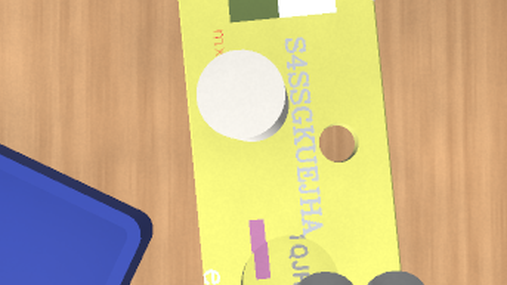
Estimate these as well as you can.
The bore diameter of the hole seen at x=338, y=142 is 0.012 m.
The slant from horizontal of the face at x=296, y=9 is 0°.
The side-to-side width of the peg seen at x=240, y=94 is 0.022 m.
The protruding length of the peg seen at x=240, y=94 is 0.039 m.
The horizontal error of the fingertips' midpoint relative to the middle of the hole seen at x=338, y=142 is 0.028 m.
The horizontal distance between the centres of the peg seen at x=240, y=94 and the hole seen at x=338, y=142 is 0.028 m.
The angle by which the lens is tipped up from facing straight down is 4°.
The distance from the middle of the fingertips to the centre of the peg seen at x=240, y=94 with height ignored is 0.046 m.
